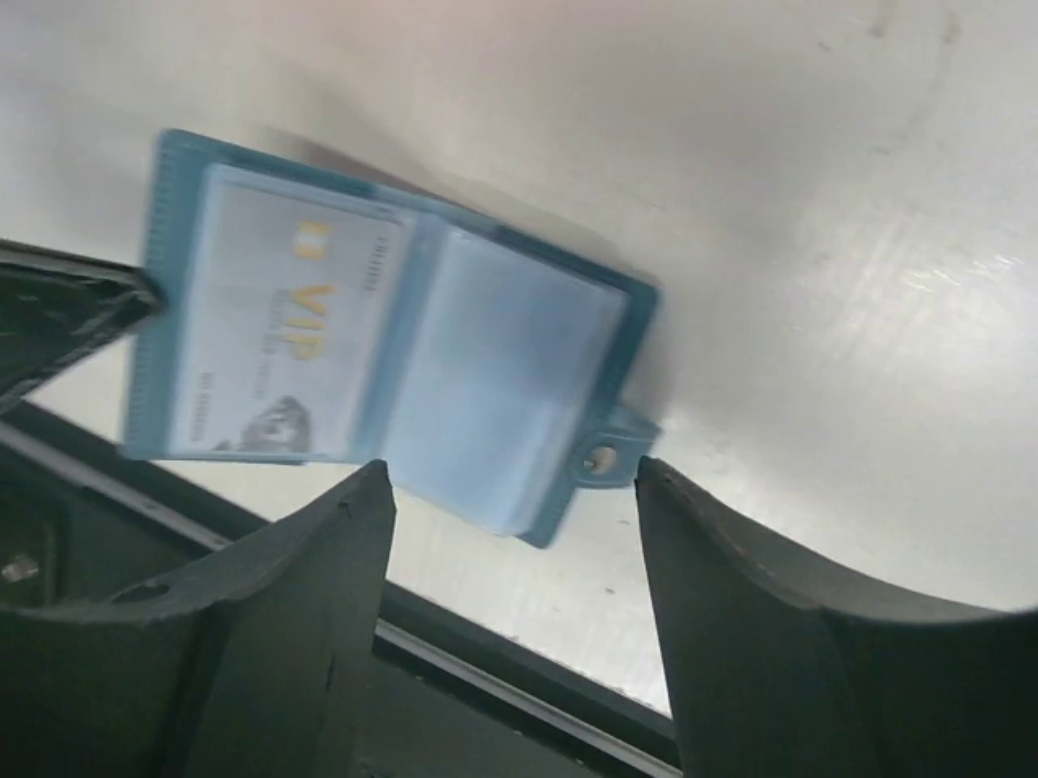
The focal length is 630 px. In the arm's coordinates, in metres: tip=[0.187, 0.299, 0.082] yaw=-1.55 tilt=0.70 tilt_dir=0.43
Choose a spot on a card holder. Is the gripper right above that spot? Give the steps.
Card holder: at (398, 344)
Where the gripper would land: (574, 400)
Offset right in the image: about -0.060 m
Offset up in the image: about 0.016 m
Image right, in the arm's axes = (cos(yaw), sin(yaw)) = (cos(-1.55), sin(-1.55)) = (0.021, -1.000)
Image up, in the arm's axes = (-sin(yaw), cos(yaw)) = (1.000, 0.021)
Move = offset right * image right + offset up * image up = -0.060 * (0.021, -1.000) + 0.016 * (1.000, 0.021) = (0.015, 0.060) m
Target = tip + move = (0.187, 0.299) + (0.015, 0.060) = (0.202, 0.359) m
Distance to move = sqrt(0.015^2 + 0.060^2) = 0.062 m
Lined up (within 0.02 m)? 0.062 >= 0.02, so no
